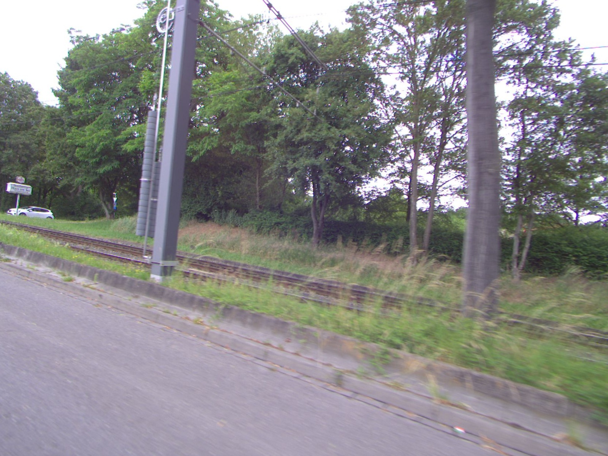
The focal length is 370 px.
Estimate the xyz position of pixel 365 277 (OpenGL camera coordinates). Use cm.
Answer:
(251, -197, -1530)

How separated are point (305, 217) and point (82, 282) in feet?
52.9

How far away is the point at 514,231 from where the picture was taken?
15547 mm

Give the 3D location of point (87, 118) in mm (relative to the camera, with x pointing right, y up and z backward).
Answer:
(-16427, 7989, -28258)

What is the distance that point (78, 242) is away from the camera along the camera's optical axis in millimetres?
18374

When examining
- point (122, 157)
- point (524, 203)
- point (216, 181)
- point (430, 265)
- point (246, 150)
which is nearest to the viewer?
point (430, 265)

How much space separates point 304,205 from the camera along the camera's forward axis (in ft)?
74.3

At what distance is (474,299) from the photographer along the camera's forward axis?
4.88 metres

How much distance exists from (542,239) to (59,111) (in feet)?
108

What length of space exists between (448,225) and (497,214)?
1412cm

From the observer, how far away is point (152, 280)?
24.4 feet

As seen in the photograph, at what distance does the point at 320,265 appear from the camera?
1685 centimetres

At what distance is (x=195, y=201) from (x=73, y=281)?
63.1 feet

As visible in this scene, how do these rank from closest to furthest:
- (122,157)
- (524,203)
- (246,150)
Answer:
1. (524,203)
2. (246,150)
3. (122,157)

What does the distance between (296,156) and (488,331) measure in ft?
45.0

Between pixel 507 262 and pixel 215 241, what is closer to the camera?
pixel 507 262

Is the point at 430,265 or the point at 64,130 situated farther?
the point at 64,130

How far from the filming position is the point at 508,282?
46.4 feet

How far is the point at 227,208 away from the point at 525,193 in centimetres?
1760

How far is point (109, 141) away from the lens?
79.7ft

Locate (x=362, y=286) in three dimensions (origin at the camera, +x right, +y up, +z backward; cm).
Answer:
(218, -213, -1408)

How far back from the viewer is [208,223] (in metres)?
25.4

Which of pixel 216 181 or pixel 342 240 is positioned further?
pixel 216 181
